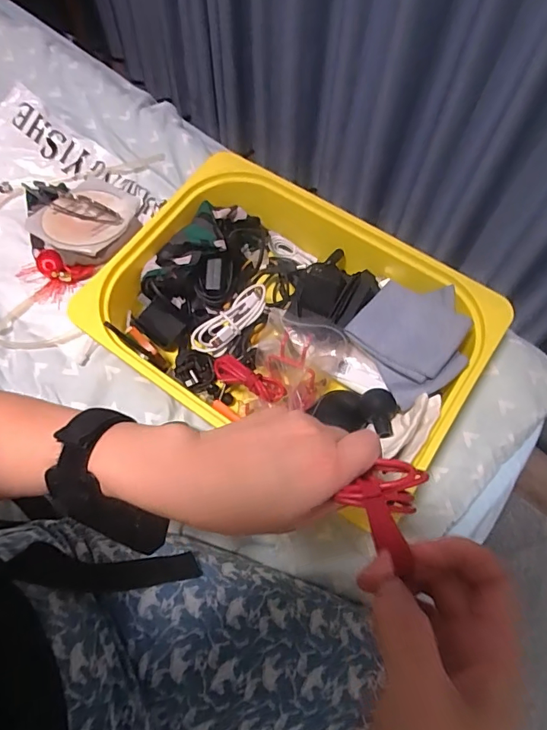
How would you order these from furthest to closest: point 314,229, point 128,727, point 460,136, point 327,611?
1. point 460,136
2. point 314,229
3. point 327,611
4. point 128,727

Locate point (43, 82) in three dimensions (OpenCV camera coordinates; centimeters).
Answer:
(-38.7, -47.5, 77.6)

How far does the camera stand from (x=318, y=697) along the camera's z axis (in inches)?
15.53

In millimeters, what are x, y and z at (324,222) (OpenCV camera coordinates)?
(66, -183, 591)

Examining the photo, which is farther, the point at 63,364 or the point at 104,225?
the point at 104,225

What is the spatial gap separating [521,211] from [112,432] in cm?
102.3

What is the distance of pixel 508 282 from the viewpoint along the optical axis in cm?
110.8

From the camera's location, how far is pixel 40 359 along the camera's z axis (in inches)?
22.58

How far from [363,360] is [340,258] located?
0.448 ft

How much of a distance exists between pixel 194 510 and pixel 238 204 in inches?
18.58

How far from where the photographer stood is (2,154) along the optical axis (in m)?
0.71

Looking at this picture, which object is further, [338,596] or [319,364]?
[319,364]

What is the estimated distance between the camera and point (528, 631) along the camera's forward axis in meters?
0.99

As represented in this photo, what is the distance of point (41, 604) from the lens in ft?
1.13

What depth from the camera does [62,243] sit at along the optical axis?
0.62 metres

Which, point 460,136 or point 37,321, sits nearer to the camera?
point 37,321

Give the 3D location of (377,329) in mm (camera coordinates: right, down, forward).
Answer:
(118, -40, 517)

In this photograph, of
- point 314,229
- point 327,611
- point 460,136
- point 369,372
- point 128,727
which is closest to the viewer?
point 128,727

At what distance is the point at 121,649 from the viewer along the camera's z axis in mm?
371

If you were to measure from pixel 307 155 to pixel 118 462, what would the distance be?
1466 mm

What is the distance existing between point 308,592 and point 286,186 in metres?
0.47

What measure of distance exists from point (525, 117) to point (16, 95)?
87.1 centimetres

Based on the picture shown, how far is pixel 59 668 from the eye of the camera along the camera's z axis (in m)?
0.32
